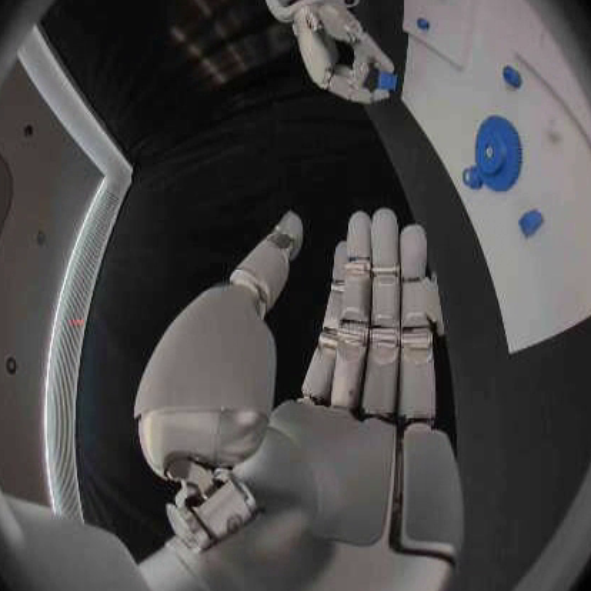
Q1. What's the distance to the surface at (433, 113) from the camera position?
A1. 0.197 m

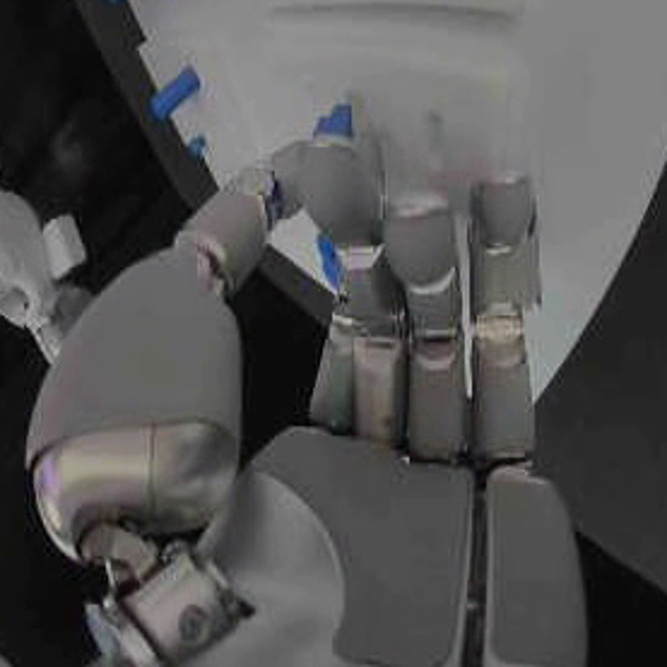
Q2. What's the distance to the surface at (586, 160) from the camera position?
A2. 0.084 m

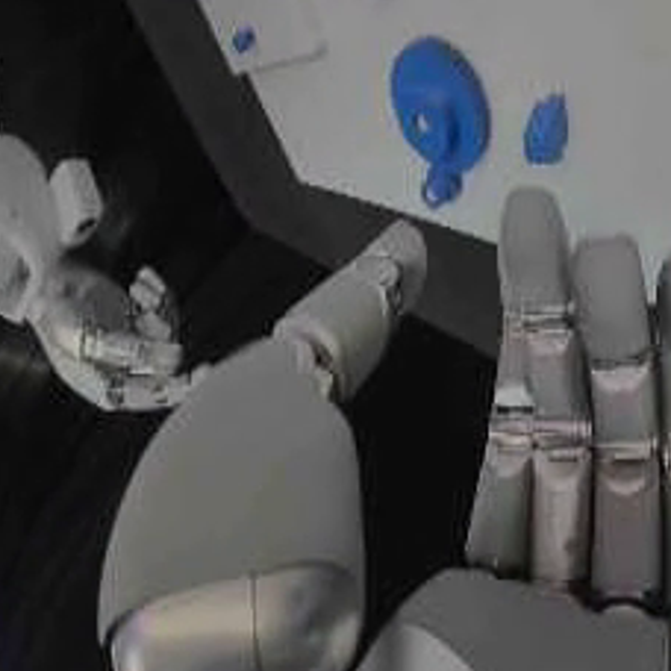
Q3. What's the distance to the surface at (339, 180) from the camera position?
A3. 0.352 m

